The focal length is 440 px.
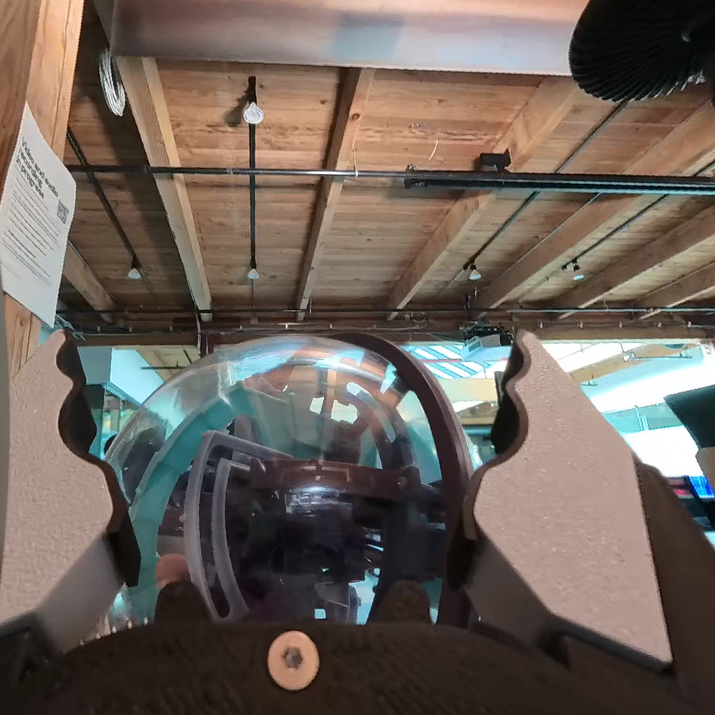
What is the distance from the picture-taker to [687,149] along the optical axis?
3.53 m

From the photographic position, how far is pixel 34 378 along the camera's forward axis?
0.09m

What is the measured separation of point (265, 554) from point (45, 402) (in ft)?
0.24

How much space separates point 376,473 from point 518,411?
0.05 m

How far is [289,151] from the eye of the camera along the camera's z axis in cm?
326.7

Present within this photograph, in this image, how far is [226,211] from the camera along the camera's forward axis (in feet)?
12.68

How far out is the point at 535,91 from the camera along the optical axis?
3047 millimetres

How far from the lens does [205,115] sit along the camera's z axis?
9.246 ft

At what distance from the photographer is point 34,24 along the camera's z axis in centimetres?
97.8

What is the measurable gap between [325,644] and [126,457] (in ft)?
0.39

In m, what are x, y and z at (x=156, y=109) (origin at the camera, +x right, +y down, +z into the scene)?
(-1.191, -1.450, 2.418)

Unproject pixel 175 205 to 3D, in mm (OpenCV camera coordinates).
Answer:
(-1436, -1178, 3233)

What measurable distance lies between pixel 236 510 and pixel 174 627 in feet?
0.26

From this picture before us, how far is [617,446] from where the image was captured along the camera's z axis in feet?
0.30

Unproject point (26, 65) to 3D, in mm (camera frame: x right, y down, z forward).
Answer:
(-800, -699, 943)

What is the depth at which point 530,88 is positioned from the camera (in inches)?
119.32
